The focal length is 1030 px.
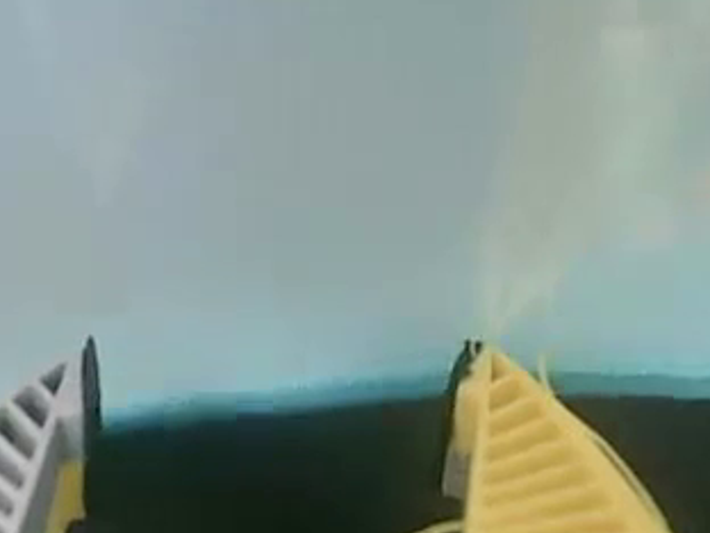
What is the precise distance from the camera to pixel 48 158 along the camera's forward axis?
16.0 centimetres

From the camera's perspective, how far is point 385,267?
15.7 cm

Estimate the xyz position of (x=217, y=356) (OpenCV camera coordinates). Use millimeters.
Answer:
(-21, 14, 155)

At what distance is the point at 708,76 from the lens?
0.158 metres

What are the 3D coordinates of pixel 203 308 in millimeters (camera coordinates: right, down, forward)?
(-23, 6, 157)

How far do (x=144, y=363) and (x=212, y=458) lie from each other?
0.058 ft

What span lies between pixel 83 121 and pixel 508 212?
0.067 m

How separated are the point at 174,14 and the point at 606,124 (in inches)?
2.61

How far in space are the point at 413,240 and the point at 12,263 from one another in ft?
0.209

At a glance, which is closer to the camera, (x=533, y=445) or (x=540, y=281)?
(x=533, y=445)

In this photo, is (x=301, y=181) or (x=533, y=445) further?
(x=301, y=181)

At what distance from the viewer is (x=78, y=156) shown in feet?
0.522

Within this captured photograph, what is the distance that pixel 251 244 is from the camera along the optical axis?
157 millimetres

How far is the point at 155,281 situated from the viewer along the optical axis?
0.158 meters

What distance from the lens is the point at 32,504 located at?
0.307 ft

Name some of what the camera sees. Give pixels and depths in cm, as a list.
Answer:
- pale blue pouch (192,39): 15.5 cm

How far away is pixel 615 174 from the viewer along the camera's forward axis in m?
0.159
